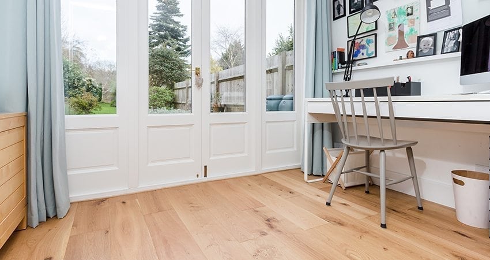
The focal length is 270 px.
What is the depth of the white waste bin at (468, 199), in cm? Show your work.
Edges: (470, 170), (470, 226)
Real size ≈ 32.3 cm
Size in the image = 226 − 170 = 56 px
Distance from the camera = focal length × real size ÷ size in the image = 270 × 32.3 ÷ 56 = 155.7 cm
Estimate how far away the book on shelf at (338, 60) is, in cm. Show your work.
Edges: (337, 47), (338, 69)
Real size ≈ 21.6 cm
Size in the image = √((338 − 337)² + (69 − 47)²) = 22 px
Distance from the camera = focal length × real size ÷ size in the image = 270 × 21.6 ÷ 22 = 265.1 cm
